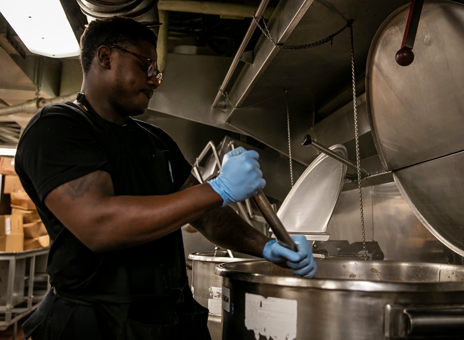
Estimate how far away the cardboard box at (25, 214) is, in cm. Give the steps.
Endpoints: (11, 213), (39, 218)
True size ≈ 32.9 cm
Size in pixels = √((39 - 11)² + (218 - 213)²) = 28 px
Focal length ≈ 390 px
Depth = focal length · true size / size in pixels = 390 · 32.9 / 28 = 458.2 cm
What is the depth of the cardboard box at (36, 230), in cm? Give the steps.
Endpoints: (23, 232), (45, 228)
True size ≈ 25.3 cm
Size in pixels = √((45 - 23)² + (232 - 228)²) = 22 px
Depth = focal length · true size / size in pixels = 390 · 25.3 / 22 = 448.5 cm
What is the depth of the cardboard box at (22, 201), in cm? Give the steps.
Endpoints: (10, 204), (34, 204)
True size ≈ 26.2 cm
Size in pixels = 34 - 10 = 24 px
Depth = focal length · true size / size in pixels = 390 · 26.2 / 24 = 425.8 cm
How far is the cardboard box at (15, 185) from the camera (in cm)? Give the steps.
Endpoints: (3, 190), (24, 190)
True size ≈ 23.7 cm
Size in pixels = 24 - 3 = 21 px
Depth = focal length · true size / size in pixels = 390 · 23.7 / 21 = 440.1 cm
